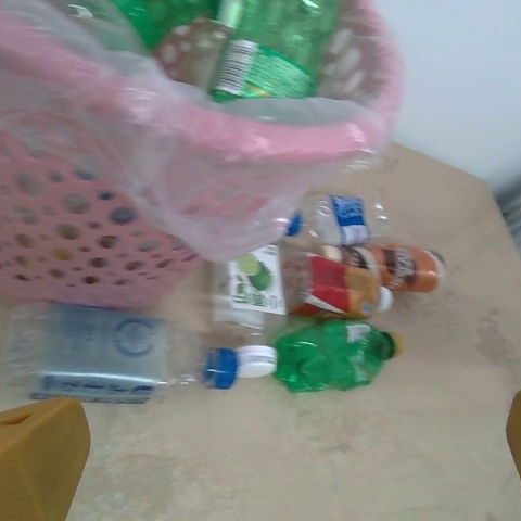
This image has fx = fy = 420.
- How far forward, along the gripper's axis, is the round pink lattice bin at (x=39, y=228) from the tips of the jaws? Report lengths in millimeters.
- Looks like 126 millimeters.
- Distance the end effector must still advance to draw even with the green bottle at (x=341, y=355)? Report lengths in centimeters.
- Around 25.1 centimeters forward.
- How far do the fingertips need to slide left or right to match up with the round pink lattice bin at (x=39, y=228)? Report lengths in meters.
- 0.127 meters left, more or less.
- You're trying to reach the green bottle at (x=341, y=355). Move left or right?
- Pretty sure it's right.
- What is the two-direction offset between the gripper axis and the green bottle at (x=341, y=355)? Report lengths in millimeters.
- You'd move 46 millimeters right and 188 millimeters down.
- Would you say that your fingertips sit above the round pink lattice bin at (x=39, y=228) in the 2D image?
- No.
